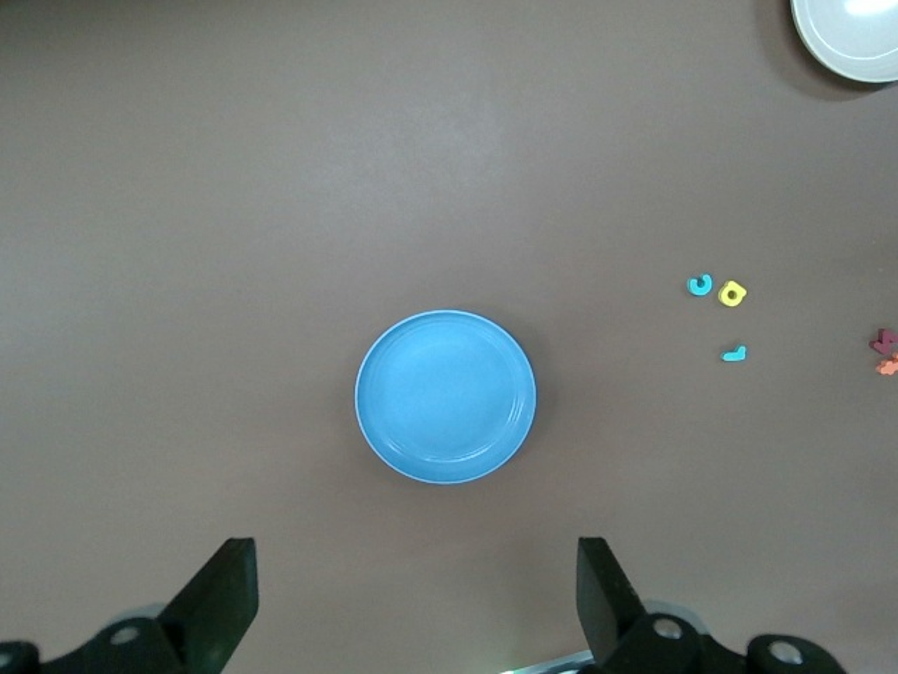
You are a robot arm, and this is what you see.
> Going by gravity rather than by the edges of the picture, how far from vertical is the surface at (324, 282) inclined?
approx. 90 degrees
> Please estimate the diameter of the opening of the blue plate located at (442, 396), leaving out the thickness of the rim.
approx. 186 millimeters
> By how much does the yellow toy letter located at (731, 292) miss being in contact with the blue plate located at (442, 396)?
approx. 225 millimeters
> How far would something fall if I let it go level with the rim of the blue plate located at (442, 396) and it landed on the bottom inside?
approx. 19 millimeters
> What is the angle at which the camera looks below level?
approx. 80 degrees
